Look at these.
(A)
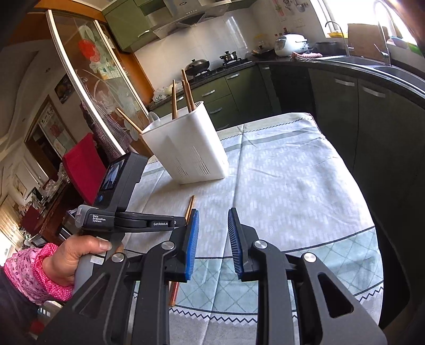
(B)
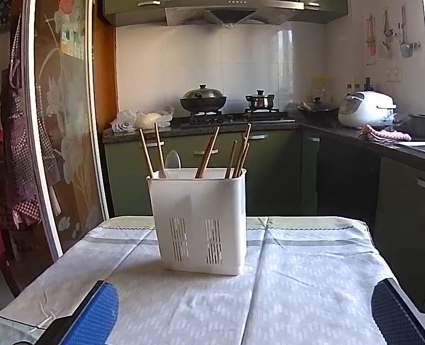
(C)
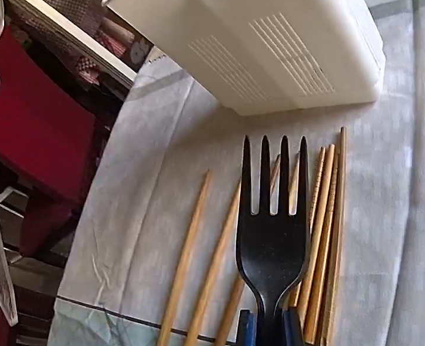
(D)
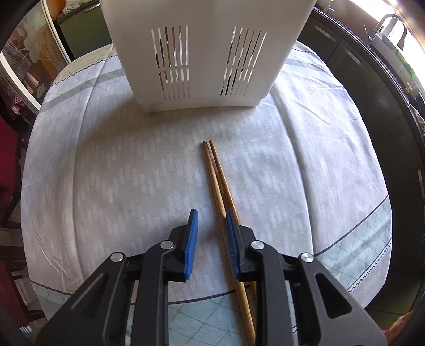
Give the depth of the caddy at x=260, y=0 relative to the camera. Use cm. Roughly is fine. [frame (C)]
The range from the camera to the caddy at x=260, y=0 is 19 cm.
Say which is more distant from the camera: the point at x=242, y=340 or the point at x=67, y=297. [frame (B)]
Comparing how far the point at x=242, y=340 and the point at x=67, y=297 are from the camera, the farther is the point at x=67, y=297.
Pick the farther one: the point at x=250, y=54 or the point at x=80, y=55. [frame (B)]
Seen from the camera, of the point at x=250, y=54 and the point at x=80, y=55 the further one is the point at x=250, y=54.
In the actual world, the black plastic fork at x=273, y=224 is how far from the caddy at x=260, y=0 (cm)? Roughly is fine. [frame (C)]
Straight-line distance, the black plastic fork at x=273, y=224 to the caddy at x=260, y=0: 13 cm.
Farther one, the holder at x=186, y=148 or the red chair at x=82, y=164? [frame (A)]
Of the holder at x=186, y=148 and the red chair at x=82, y=164, the one farther from the camera is the red chair.
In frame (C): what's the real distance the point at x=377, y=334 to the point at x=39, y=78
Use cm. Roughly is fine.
The actual distance between the point at x=377, y=334 and the point at x=39, y=78 is close to 129 cm.
